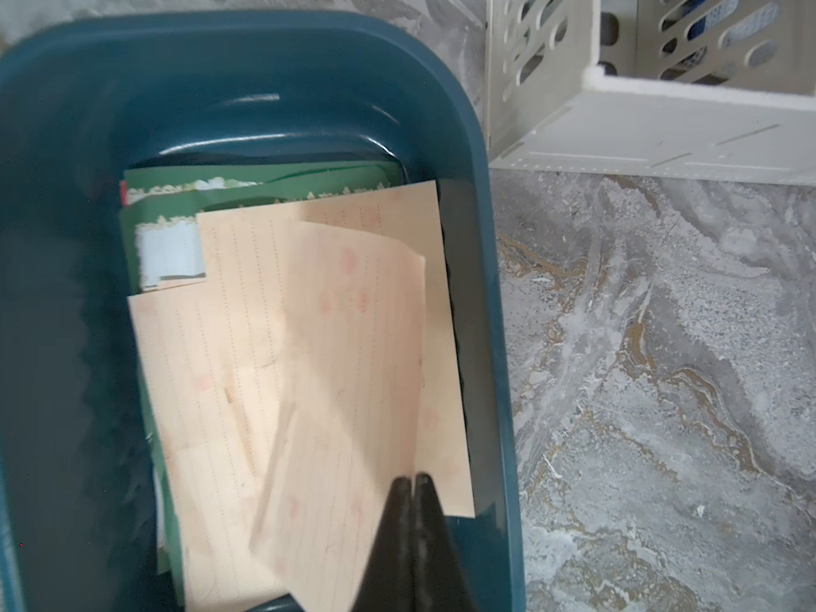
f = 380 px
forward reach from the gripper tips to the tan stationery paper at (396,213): 4 in
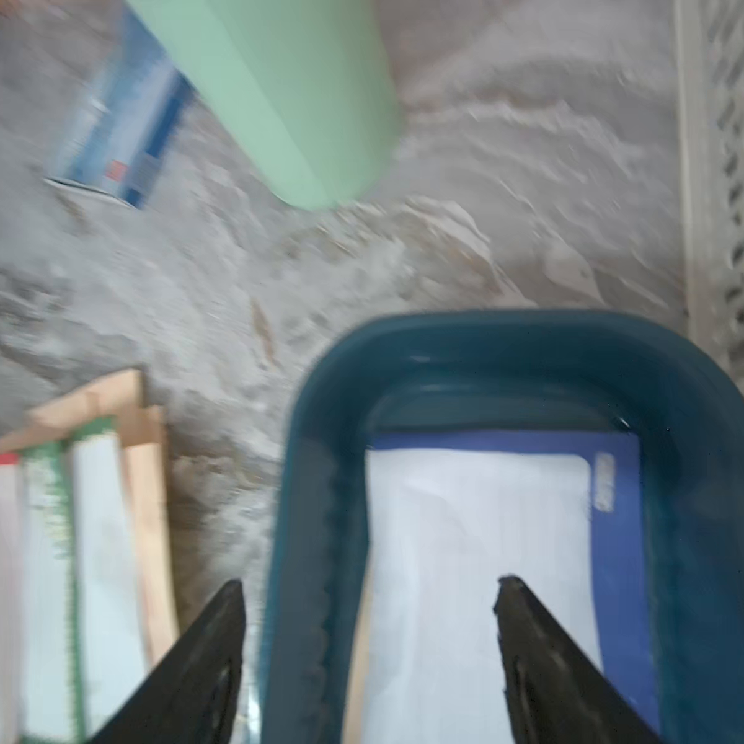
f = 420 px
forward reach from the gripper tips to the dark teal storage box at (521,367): 5 in
